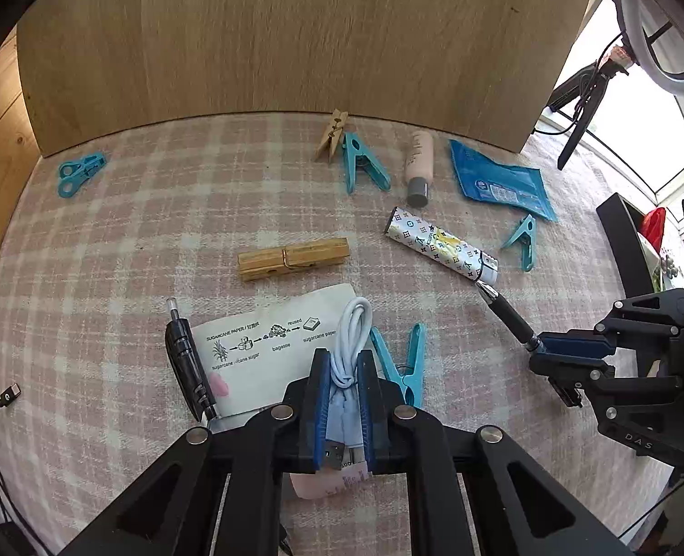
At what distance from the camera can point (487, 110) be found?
207mm

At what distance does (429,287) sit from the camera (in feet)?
0.54

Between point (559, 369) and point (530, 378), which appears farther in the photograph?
point (530, 378)

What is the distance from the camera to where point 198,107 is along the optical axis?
0.18 metres

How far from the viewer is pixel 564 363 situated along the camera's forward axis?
0.400 ft

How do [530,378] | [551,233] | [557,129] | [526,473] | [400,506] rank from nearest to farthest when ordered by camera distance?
[526,473], [400,506], [530,378], [551,233], [557,129]

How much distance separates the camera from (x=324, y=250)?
147 millimetres

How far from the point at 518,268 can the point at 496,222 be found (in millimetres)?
42

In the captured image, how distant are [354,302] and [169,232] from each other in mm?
120

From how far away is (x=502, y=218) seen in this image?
0.660 ft

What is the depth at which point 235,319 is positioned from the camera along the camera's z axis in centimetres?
13.2

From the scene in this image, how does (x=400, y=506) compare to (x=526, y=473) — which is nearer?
(x=526, y=473)

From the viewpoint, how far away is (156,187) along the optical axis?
0.16 m

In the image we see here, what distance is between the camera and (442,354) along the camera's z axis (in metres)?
0.15

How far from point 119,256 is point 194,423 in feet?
0.37

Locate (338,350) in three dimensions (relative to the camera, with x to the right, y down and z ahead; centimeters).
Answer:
(-0.2, 3.2, 12.0)

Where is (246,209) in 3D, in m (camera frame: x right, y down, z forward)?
(-0.059, -0.043, 0.162)

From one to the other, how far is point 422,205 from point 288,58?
153mm

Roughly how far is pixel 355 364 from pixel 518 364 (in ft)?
0.40

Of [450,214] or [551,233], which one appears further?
[551,233]

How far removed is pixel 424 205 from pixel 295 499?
0.19 metres

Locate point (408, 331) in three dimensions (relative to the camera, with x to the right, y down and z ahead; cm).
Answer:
(3.7, 3.0, 15.1)

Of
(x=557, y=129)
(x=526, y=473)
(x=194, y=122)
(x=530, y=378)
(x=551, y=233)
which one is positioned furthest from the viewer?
(x=557, y=129)
